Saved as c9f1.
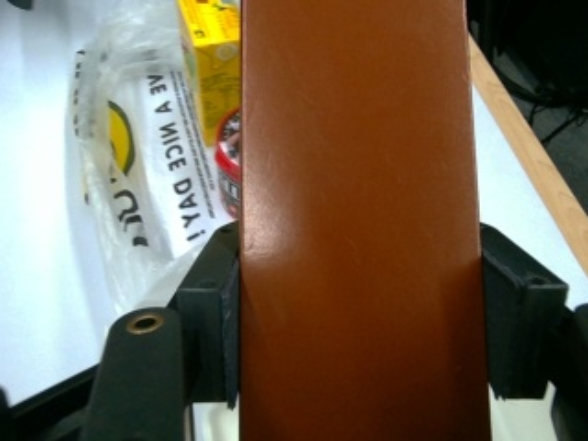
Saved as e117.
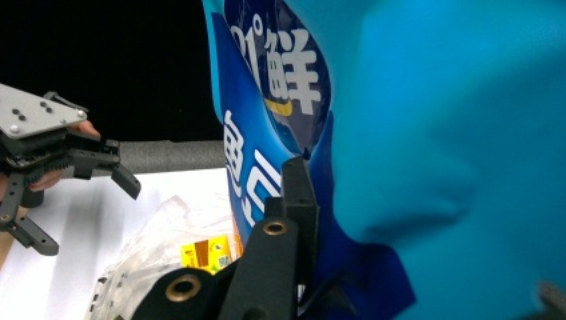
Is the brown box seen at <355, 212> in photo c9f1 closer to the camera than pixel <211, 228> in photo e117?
yes

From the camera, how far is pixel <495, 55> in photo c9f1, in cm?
145.1

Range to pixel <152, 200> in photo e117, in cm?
39.4

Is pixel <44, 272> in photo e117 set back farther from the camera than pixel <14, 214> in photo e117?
yes

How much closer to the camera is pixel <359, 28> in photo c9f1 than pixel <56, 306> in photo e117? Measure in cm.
20.4

